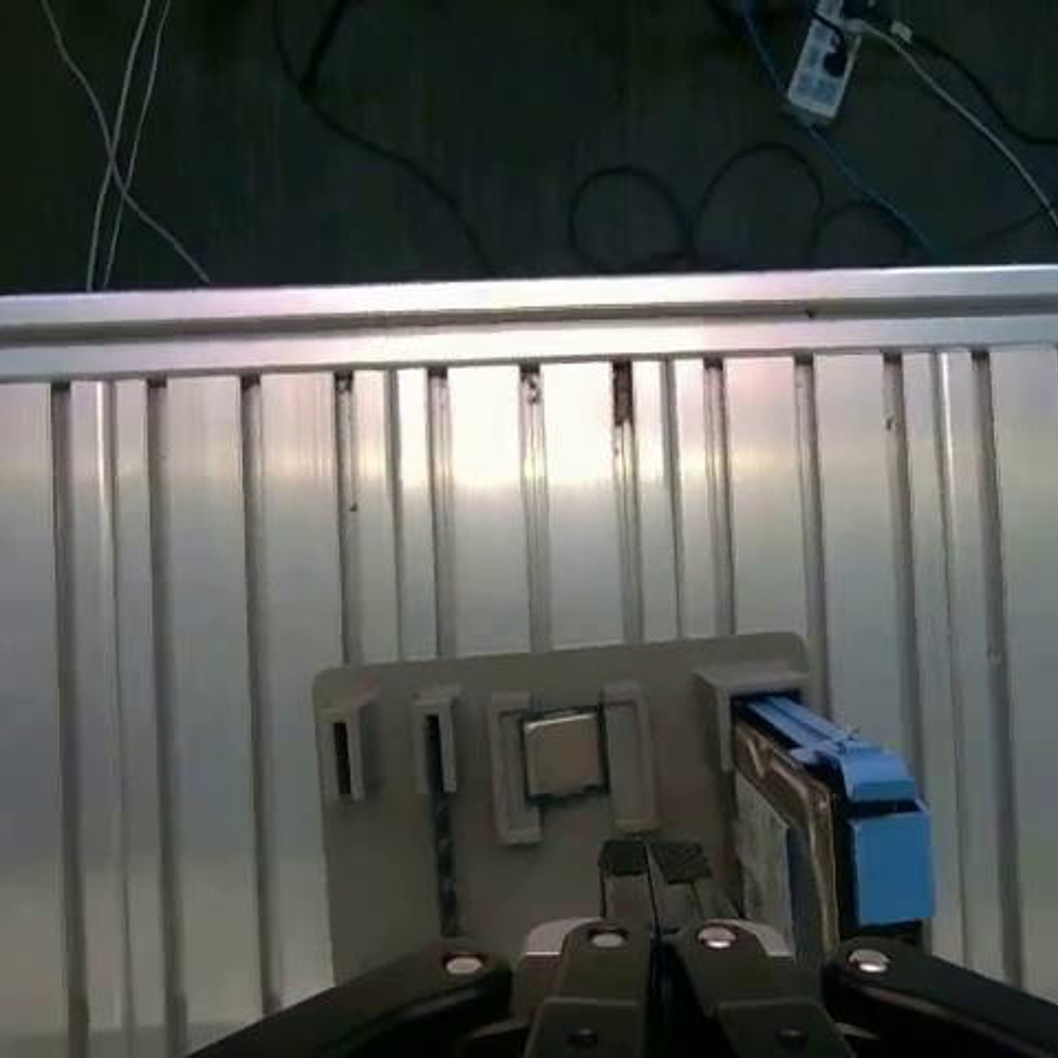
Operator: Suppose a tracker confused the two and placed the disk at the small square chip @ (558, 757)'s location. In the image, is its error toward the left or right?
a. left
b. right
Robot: a.
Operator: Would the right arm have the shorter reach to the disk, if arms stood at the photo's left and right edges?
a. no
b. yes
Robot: b.
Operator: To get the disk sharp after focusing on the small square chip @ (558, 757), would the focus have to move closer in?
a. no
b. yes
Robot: b.
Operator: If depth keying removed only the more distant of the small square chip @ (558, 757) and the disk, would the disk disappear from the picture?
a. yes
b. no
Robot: b.
